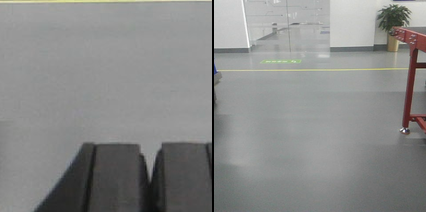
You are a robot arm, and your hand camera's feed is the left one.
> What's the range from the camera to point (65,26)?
3.03 m from the camera.
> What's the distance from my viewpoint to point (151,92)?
Point (151,92) sits about 2.23 m away.
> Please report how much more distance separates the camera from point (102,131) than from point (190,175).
1.87 m more distance.
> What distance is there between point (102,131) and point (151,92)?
I get 0.35 m.
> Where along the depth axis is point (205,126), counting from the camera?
The depth is 1.96 m.
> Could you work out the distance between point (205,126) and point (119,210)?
Best guess: 1.89 m.
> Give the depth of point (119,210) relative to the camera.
Looks like 0.10 m.
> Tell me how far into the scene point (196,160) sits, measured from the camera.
Somewhere near 0.12 m.
